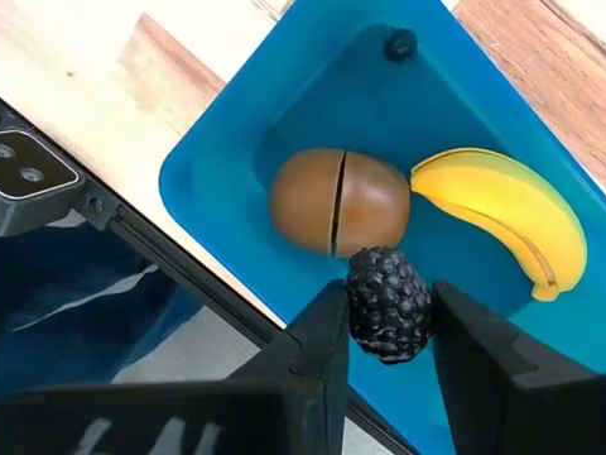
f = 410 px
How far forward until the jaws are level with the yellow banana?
Approximately 7.6 centimeters
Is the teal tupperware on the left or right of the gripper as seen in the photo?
Left
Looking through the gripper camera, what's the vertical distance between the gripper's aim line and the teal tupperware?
Up: 2.6 centimeters
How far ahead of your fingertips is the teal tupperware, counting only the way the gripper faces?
Approximately 9.8 centimeters
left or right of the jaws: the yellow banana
Right
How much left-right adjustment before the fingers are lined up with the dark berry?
Left: 0.3 centimeters
